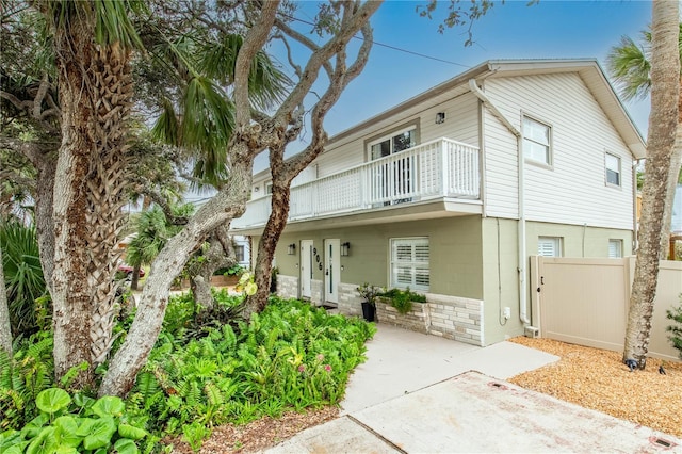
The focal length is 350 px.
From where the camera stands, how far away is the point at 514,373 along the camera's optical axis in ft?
17.3

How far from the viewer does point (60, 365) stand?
356 centimetres

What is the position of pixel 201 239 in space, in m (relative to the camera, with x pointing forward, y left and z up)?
(4.18, 1.65, -0.15)

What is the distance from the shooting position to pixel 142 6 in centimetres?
343

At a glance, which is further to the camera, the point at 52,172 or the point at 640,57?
the point at 640,57

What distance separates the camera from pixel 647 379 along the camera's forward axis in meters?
4.86

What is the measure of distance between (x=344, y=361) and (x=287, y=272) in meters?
8.47

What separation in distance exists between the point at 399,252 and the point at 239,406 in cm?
561

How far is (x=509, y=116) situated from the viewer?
7.48 meters

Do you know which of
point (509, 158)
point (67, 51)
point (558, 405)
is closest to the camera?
point (67, 51)

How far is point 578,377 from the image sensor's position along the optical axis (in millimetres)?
5000

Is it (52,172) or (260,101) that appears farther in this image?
(260,101)

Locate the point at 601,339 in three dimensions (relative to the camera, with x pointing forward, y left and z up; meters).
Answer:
(6.55, -4.86, -2.10)

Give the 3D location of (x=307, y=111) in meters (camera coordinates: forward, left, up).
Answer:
(7.05, 0.67, 2.32)

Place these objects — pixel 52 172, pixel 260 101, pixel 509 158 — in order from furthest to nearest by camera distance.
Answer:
pixel 509 158 → pixel 260 101 → pixel 52 172

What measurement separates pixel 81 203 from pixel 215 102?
2.26m

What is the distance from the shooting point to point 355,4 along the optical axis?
5.66 m

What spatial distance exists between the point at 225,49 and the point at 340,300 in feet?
23.3

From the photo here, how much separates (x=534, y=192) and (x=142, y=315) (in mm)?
7881

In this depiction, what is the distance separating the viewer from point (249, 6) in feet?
21.3

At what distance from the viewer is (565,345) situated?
6.79 metres

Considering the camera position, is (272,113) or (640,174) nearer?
(272,113)

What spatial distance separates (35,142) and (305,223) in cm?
626
